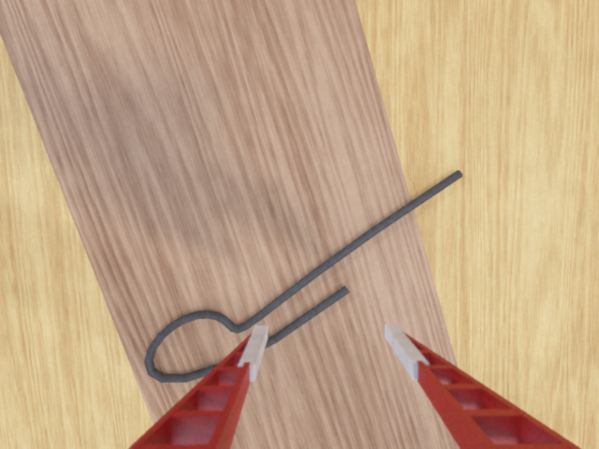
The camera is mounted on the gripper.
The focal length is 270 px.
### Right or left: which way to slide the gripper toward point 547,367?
Should be right.

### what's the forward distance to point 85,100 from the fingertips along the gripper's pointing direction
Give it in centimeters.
7.2 centimeters more.

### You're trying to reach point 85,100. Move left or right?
Left, that's it.

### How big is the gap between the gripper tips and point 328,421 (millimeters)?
The gap is 151 millimeters.

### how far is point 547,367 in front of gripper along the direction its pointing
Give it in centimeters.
That'd be 9.5 centimeters.

